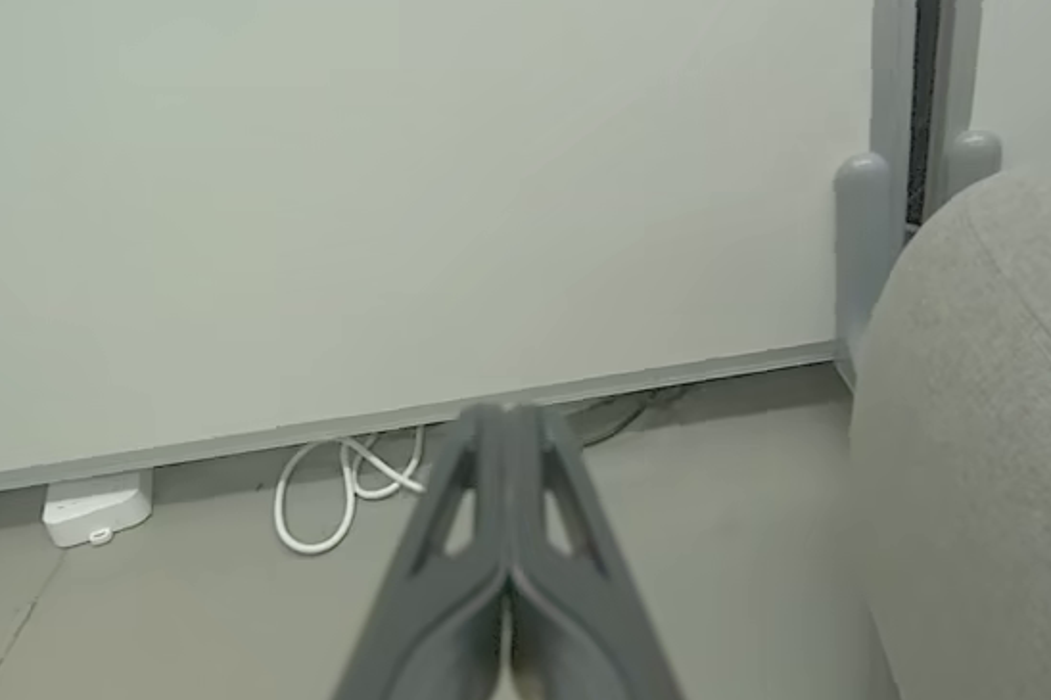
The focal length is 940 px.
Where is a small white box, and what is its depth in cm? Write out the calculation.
Pixel: (100, 503)
Opposite edges: (43, 519), (150, 501)
Apparent span = √((150 - 43)² + (519 - 501)²) = 109 px
Physical span ≈ 9.8 cm
Distance = focal length × physical span / apparent span = 940 × 9.8 / 109 = 84.5 cm
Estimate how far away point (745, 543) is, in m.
0.731
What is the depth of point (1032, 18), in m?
0.639
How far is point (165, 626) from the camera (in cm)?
76.9
